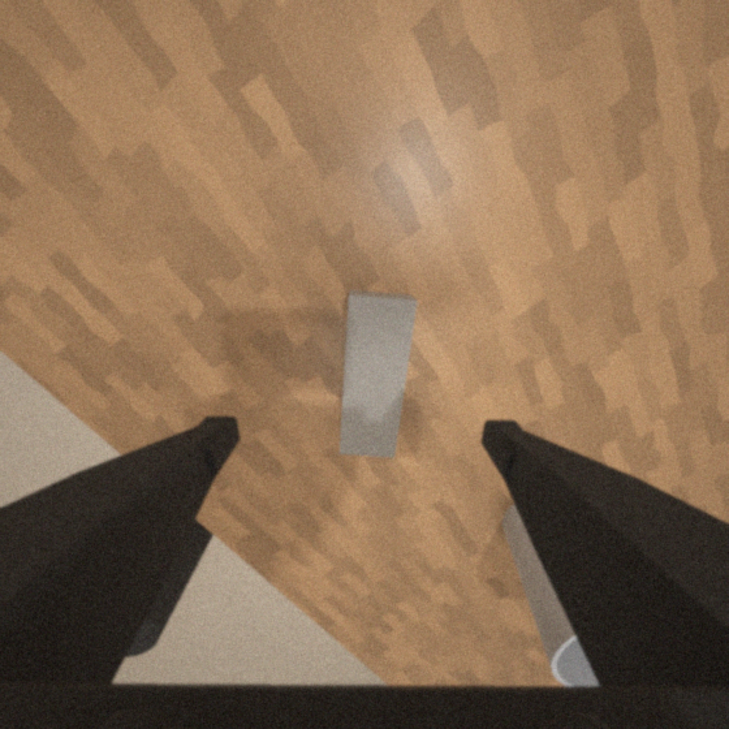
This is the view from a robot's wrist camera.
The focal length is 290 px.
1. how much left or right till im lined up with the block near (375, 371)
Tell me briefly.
Something like 0.3 inches right.
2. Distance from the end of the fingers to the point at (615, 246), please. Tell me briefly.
Looks like 7.6 inches.
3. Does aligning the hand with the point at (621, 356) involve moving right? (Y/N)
Y
